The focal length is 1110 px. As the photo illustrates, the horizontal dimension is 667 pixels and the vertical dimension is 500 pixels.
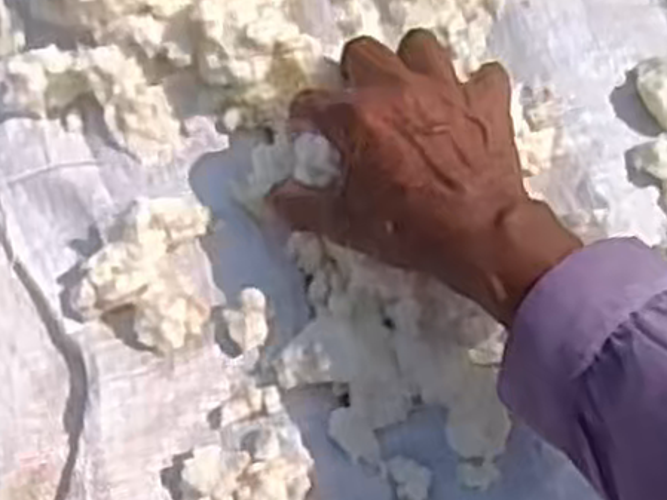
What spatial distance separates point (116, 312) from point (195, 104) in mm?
120

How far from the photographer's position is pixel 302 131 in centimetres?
53.0

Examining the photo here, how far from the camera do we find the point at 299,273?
1.898 ft

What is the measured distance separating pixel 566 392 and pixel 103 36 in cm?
32.6

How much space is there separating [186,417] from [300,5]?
9.50 inches

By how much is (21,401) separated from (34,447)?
1.14 inches

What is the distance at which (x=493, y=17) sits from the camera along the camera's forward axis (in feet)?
1.999

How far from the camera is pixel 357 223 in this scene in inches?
19.74

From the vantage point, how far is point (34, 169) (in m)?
0.600

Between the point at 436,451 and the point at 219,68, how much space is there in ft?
0.722

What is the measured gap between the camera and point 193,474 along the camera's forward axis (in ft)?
1.734

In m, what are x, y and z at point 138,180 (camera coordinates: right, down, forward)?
(-0.099, -0.036, 0.598)

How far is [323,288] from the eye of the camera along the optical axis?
22.40 inches

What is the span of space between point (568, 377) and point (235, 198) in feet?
0.766

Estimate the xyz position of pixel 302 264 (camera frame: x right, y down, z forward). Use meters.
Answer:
(-0.015, 0.008, 0.579)

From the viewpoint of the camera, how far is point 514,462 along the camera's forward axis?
521mm

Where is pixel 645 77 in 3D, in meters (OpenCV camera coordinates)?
(0.167, -0.093, 0.579)

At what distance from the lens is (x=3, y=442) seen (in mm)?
518
